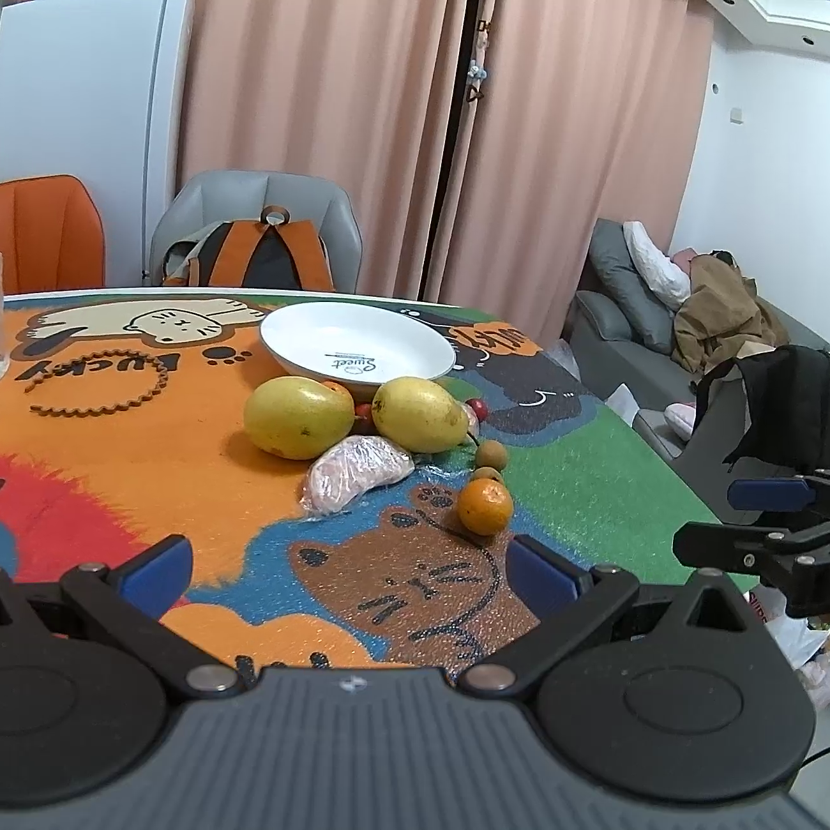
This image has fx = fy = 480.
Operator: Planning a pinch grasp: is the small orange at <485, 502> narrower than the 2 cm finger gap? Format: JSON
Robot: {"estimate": false}
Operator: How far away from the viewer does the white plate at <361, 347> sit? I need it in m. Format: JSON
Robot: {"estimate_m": 0.547}
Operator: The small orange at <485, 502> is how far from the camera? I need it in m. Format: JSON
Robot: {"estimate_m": 0.310}
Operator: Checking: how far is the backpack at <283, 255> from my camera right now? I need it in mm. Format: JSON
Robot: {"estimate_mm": 935}
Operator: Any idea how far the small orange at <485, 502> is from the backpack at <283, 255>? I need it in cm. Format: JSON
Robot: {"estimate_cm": 77.9}
